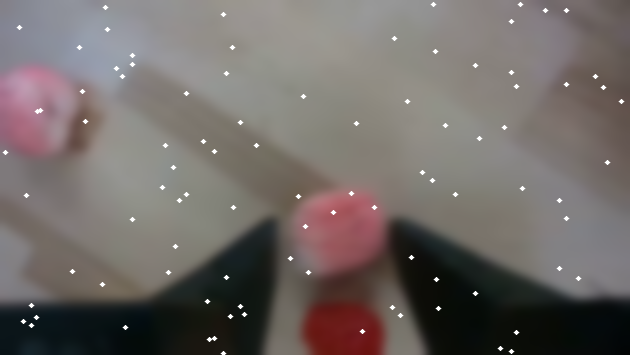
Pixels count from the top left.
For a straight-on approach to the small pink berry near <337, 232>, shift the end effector 0.3 centimeters to the left and 0.4 centimeters up.
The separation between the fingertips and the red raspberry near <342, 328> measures 3.1 centimeters.
